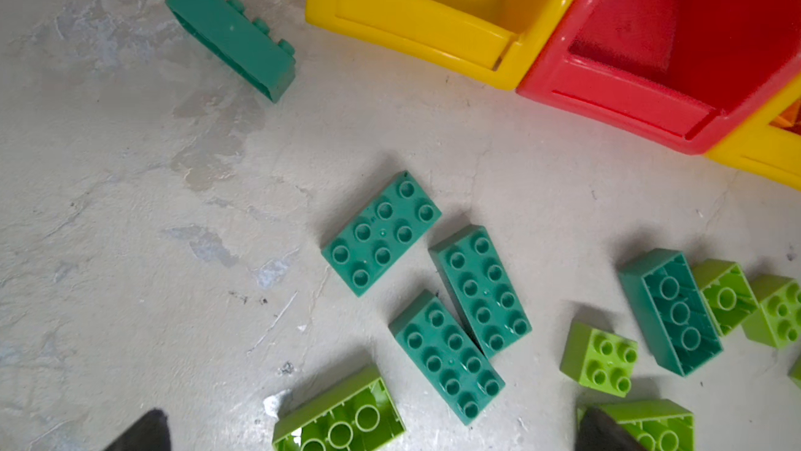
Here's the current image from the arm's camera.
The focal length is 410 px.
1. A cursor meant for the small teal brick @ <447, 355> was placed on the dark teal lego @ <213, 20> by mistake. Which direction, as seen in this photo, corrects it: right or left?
right
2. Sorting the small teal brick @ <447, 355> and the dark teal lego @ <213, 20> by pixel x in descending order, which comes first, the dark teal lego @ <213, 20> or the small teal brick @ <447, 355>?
the small teal brick
